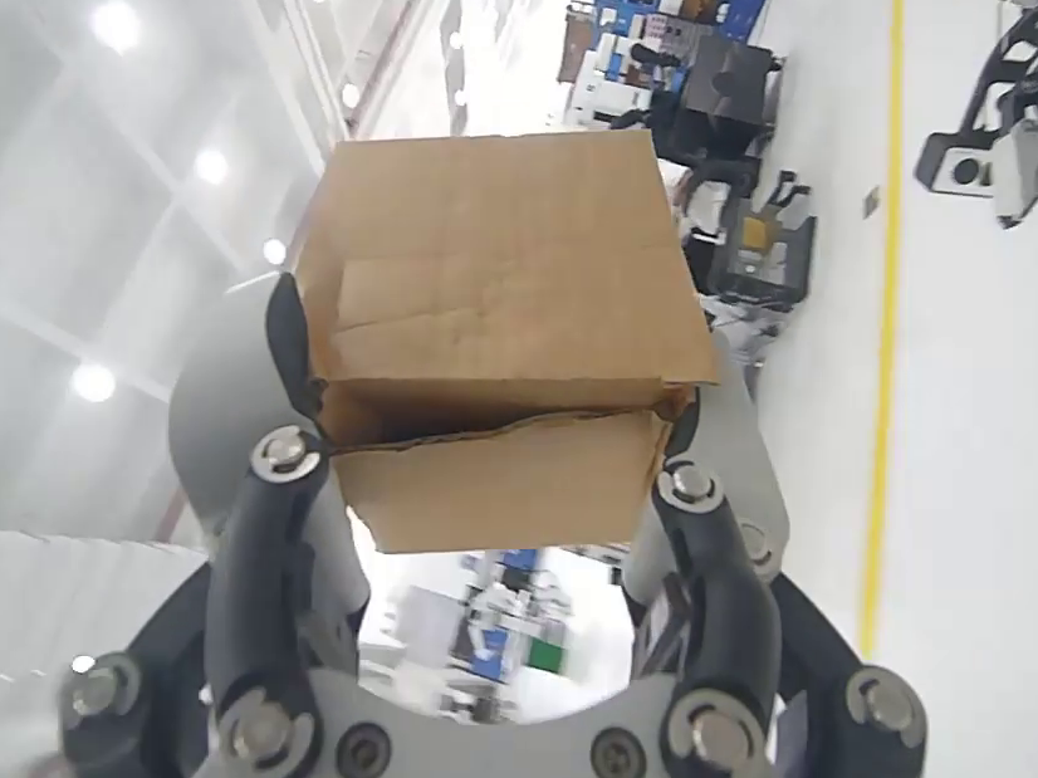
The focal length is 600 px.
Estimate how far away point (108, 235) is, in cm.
567.1
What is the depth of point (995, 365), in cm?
157.0
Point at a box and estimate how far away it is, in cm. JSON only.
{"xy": [513, 343], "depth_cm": 11.0}
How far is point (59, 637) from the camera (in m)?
5.471
